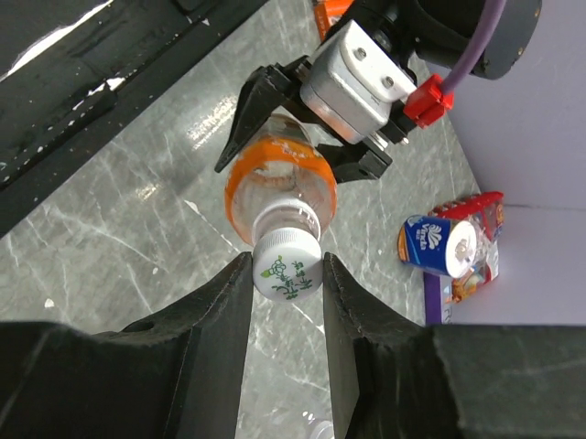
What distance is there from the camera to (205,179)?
448mm

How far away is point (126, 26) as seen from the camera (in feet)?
1.231

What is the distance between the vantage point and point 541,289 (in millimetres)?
739

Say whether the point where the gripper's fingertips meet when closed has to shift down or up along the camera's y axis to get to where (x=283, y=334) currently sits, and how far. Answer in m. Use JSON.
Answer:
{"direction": "down", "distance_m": 0.161}

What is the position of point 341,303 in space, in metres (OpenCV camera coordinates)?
(0.010, 0.022, 0.092)

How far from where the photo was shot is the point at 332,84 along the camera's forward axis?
0.552 ft

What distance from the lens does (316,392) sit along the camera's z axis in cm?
60.8

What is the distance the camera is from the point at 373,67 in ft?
0.574

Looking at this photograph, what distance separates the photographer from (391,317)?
0.266ft

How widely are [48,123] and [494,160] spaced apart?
83.1 cm

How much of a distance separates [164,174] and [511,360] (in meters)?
0.429

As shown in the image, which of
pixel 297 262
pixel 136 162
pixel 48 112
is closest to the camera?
pixel 297 262

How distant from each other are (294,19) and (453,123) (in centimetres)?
46.3

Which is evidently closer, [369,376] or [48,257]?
[369,376]

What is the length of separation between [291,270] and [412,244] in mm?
565

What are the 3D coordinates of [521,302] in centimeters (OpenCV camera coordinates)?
(46.5, 17.8, 74.8)

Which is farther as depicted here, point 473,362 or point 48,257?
point 48,257

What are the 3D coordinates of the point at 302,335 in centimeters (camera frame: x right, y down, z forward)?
(0.4, 18.8, 57.4)

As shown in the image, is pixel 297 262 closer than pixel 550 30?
Yes

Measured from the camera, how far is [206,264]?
1.513 ft

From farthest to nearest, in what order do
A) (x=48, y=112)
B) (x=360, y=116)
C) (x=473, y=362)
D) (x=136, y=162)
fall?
(x=136, y=162) → (x=48, y=112) → (x=360, y=116) → (x=473, y=362)

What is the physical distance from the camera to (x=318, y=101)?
178 mm

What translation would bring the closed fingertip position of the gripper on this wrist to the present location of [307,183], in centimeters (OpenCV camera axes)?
(0.9, -3.6, 3.7)

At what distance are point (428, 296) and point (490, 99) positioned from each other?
0.417 meters

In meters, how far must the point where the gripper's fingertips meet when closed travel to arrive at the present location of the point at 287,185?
0.050

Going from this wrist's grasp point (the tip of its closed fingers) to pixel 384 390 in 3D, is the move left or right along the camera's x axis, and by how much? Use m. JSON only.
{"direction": "right", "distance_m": 0.018}

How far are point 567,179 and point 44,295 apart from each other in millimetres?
911
